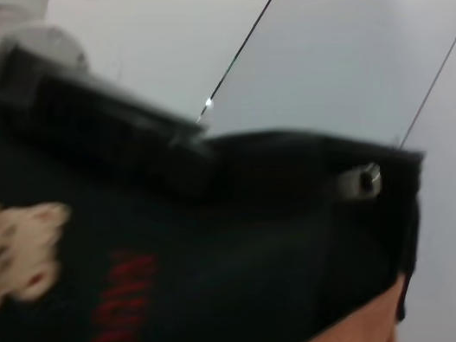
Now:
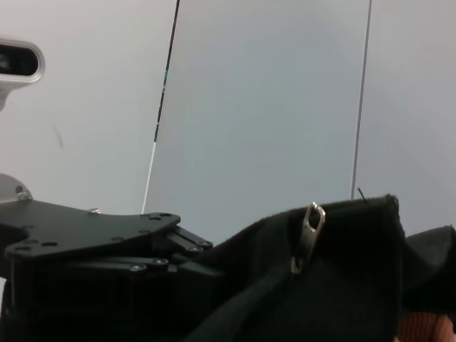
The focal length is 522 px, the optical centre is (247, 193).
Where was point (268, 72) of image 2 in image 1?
[334, 82]
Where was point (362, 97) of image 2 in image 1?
[411, 135]
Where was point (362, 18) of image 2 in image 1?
[440, 63]
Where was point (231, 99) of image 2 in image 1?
[290, 94]
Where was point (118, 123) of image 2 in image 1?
[181, 79]
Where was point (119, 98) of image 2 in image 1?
[190, 57]
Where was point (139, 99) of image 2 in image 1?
[208, 65]
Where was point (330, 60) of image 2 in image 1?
[395, 91]
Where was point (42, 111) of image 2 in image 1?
[118, 42]
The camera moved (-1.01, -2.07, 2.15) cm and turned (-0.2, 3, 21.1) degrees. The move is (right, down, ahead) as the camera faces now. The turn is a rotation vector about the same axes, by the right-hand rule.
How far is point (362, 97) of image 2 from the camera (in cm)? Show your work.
Match in image 1: (411, 135)
Lens distortion: small
With the camera's turn undone = (411, 135) rotated by (0.2, -3, -21.1) degrees = (351, 84)
Parallax in y = 84 - 97 = -13 px
Pixels from centre = 84 - 193 = -109 px
Depth = (focal length × move down - pixels from centre × move ahead) / parallax = (522 × (-2.07) - (-109) × 2.15) / (-13) = (-1080.54 - (-234.35)) / (-13) = -846.19 / (-13) = 65.1 cm
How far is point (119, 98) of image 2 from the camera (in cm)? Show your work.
Match in image 1: (190, 57)
Lens distortion: small
With the camera's turn undone = (190, 57) rotated by (0.2, -3, -21.1) degrees = (117, 89)
Parallax in y = 89 - 98 = -9 px, too small to triangulate
Depth by eye ≈ 87.7 cm
